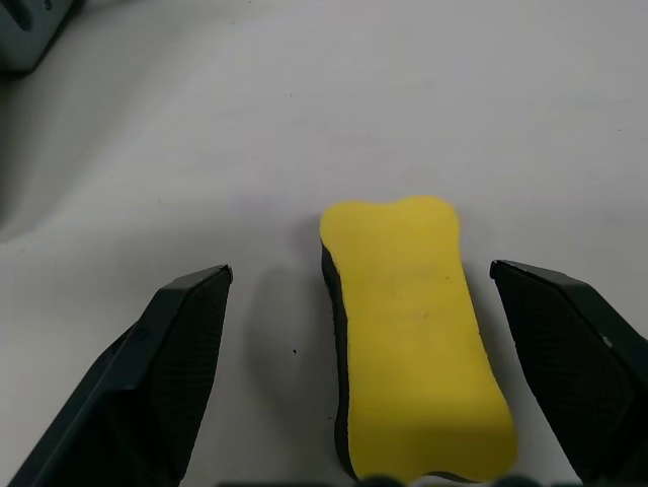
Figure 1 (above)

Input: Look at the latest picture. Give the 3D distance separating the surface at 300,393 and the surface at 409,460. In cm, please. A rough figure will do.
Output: Approx. 3 cm
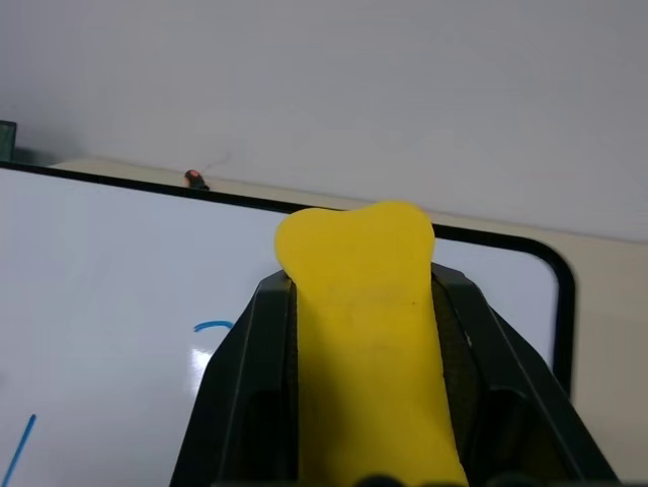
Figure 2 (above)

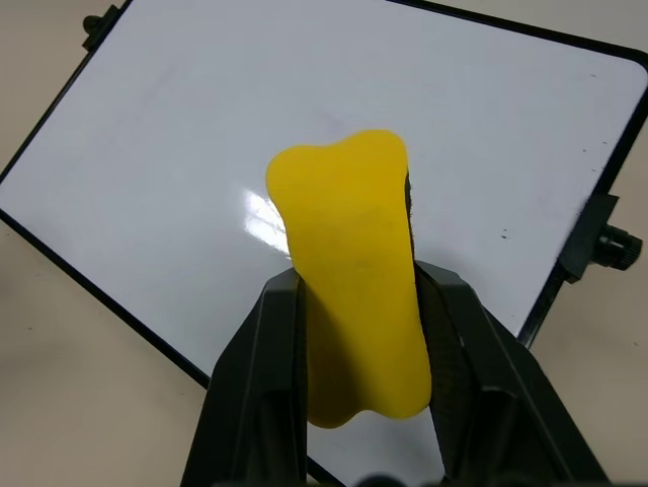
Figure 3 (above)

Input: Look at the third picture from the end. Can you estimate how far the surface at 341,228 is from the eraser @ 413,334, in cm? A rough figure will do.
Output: Approx. 3 cm
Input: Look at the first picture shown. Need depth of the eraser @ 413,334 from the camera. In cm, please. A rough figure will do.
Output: Approx. 9 cm
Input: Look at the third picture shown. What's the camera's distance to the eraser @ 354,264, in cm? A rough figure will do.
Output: Approx. 8 cm
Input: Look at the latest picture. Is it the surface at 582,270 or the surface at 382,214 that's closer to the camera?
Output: The surface at 382,214
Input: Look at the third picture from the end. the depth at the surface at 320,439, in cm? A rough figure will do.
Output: Approx. 10 cm
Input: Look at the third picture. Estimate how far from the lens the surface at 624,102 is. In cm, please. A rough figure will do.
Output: Approx. 12 cm
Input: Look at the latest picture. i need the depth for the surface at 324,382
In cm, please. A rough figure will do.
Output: Approx. 9 cm
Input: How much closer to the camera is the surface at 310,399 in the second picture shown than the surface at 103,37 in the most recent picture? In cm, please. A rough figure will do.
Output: 12 cm
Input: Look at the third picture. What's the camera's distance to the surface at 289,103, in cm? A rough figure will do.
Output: Approx. 16 cm
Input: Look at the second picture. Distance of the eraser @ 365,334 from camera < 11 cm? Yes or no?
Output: Yes
